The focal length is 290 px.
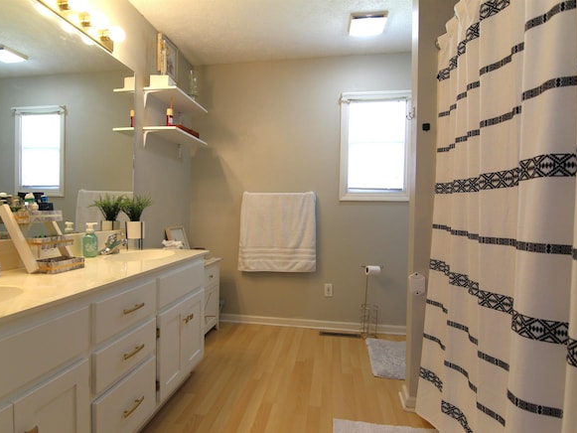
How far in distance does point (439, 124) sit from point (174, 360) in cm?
182

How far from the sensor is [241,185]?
283cm

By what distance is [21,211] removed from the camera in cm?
121

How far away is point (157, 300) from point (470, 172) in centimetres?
146

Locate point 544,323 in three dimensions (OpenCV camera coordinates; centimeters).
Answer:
(60, 25, 71)

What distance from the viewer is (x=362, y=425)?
4.91ft

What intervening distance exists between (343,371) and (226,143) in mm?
2199

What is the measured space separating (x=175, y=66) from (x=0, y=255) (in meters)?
1.93

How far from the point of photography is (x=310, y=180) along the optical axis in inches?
108

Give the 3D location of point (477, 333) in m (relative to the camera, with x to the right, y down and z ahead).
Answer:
(0.66, 0.41, 1.04)

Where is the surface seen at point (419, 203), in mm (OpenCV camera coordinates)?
(701, -72, 1590)

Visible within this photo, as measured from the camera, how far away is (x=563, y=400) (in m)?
0.69

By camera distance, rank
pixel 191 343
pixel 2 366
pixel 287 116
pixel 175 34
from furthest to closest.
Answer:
pixel 287 116 > pixel 175 34 > pixel 191 343 > pixel 2 366

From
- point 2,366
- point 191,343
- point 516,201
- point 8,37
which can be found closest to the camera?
point 2,366

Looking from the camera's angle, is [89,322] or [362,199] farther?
[362,199]

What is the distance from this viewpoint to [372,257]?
2694mm

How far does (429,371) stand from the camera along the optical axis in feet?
4.72

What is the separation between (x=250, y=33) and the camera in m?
2.34

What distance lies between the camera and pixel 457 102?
1275 mm

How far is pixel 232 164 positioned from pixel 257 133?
0.38 m

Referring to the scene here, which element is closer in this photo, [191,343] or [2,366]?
[2,366]

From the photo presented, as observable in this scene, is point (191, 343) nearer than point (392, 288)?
Yes

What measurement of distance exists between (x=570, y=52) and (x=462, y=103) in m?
0.55
